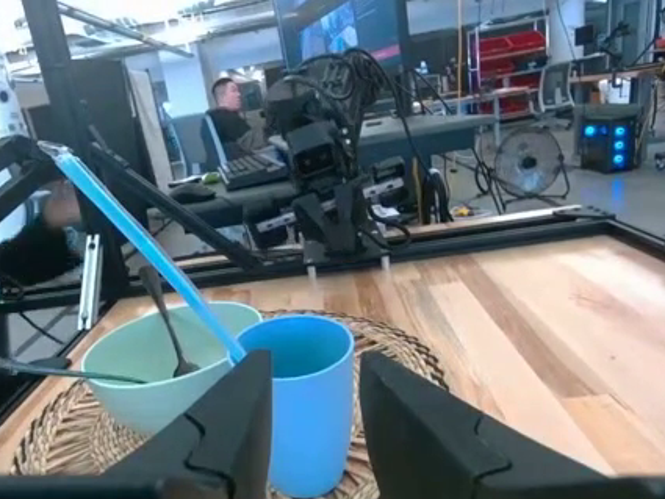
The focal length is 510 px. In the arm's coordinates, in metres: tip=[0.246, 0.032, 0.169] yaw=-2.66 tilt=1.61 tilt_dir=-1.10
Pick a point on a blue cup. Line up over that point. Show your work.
Blue cup: pixel (307, 341)
Going straight down, the gripper lands: below the image
Offset right in the image ≈ -0.001 m
Offset up in the image ≈ 0.212 m
Image right, in the arm's axes = (cos(yaw), sin(yaw)) = (cos(-2.66), sin(-2.66)) = (-0.886, -0.463)
Image up, in the arm's axes = (-sin(yaw), cos(yaw)) = (0.463, -0.886)
Move = offset right × image right + offset up × image up = -0.001 × (-0.886, -0.463) + 0.212 × (0.463, -0.886) = (0.099, -0.187) m
Target = tip + move = (0.246, 0.032) + (0.099, -0.187) = (0.345, -0.155) m
Length of the move = √(0.099² + (-0.187)²) = 0.212 m
Lined up before moving (within 0.02 m)? 0.212 ≥ 0.02, so no
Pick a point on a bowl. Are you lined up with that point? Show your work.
Bowl: pixel (133, 351)
Going straight down, the gripper lands: below the image
Offset right in the image ≈ -0.153 m
Offset up in the image ≈ 0.311 m
Image right, in the arm's axes = (cos(yaw), sin(yaw)) = (cos(-2.66), sin(-2.66)) = (-0.886, -0.463)
Image up, in the arm's axes = (-sin(yaw), cos(yaw)) = (0.463, -0.886)
Move = offset right × image right + offset up × image up = -0.153 × (-0.886, -0.463) + 0.311 × (0.463, -0.886) = (0.280, -0.205) m
Target = tip + move = (0.246, 0.032) + (0.280, -0.205) = (0.526, -0.173) m
Length of the move = √(0.280² + (-0.205)²) = 0.347 m
Lined up (within 0.02 m)? 0.347 ≥ 0.02, so no
